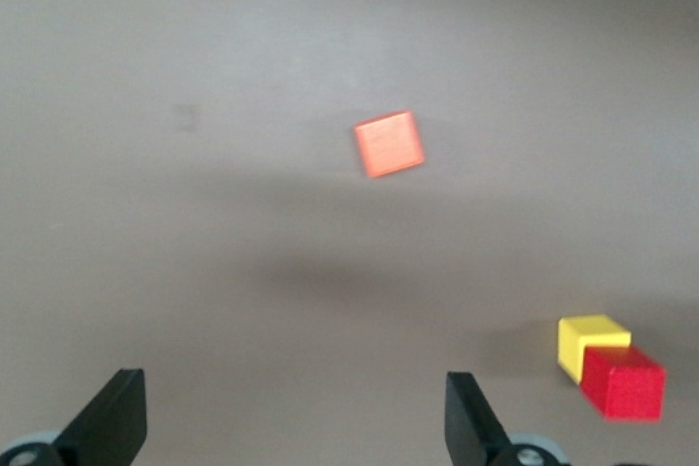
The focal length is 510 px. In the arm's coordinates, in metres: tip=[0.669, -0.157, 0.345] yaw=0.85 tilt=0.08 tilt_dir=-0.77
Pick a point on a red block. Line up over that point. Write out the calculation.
Red block: at (621, 382)
Going straight down, the gripper lands at: (320, 192)
Error right in the image ≈ 0.263 m
Error up in the image ≈ -0.157 m
Image right, in the arm's axes = (cos(yaw), sin(yaw)) = (cos(0.85), sin(0.85)) = (0.660, 0.751)
Image up, in the arm's axes = (-sin(yaw), cos(yaw)) = (-0.751, 0.660)
Move = error right × image right + error up × image up = 0.263 × (0.660, 0.751) + (-0.157) × (-0.751, 0.660) = (0.291, 0.094) m
Target = tip + move = (0.669, -0.157) + (0.291, 0.094) = (0.960, -0.063) m
Distance to move = √(0.291² + 0.094²) = 0.306 m
Lined up before moving (within 0.02 m)? 0.306 ≥ 0.02, so no
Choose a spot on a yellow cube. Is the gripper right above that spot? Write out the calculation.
Yellow cube: at (581, 332)
Going straight down, the gripper lands at: (320, 192)
Error right in the image ≈ 0.255 m
Error up in the image ≈ -0.139 m
Image right, in the arm's axes = (cos(yaw), sin(yaw)) = (cos(0.85), sin(0.85)) = (0.660, 0.751)
Image up, in the arm's axes = (-sin(yaw), cos(yaw)) = (-0.751, 0.660)
Move = error right × image right + error up × image up = 0.255 × (0.660, 0.751) + (-0.139) × (-0.751, 0.660) = (0.273, 0.100) m
Target = tip + move = (0.669, -0.157) + (0.273, 0.100) = (0.942, -0.057) m
Distance to move = √(0.273² + 0.100²) = 0.291 m
Lined up (within 0.02 m)? 0.291 ≥ 0.02, so no
